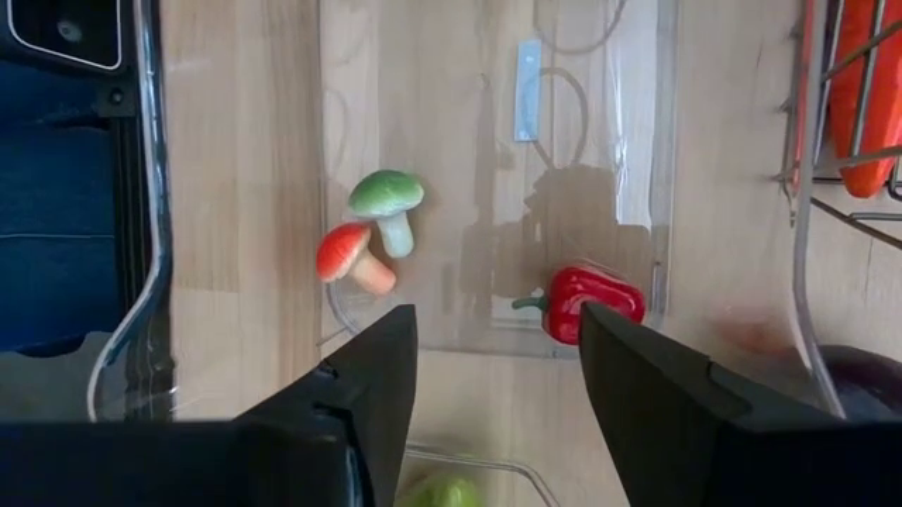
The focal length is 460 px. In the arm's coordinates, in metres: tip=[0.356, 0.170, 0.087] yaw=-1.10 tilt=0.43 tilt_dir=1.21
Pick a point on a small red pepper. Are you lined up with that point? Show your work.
Small red pepper: pixel (584, 282)
Going straight down, the gripper lands at: (535, 291)
Offset right in the picture ≈ 0.020 m
Offset up in the picture ≈ 0.008 m
Picture right, in the arm's axes = (cos(yaw), sin(yaw)) = (cos(-1.10), sin(-1.10)) = (0.454, -0.891)
Picture up, in the arm's axes = (-sin(yaw), cos(yaw)) = (0.891, 0.454)
Move = offset right * picture right + offset up * picture up = 0.020 * (0.454, -0.891) + 0.008 * (0.891, 0.454) = (0.016, -0.014) m
Goal = tip + move = (0.356, 0.170) + (0.016, -0.014) = (0.372, 0.156) m
Distance to move = sqrt(0.016^2 + (-0.014)^2) = 0.021 m
Lined up (within 0.02 m)? 0.021 >= 0.02, so no
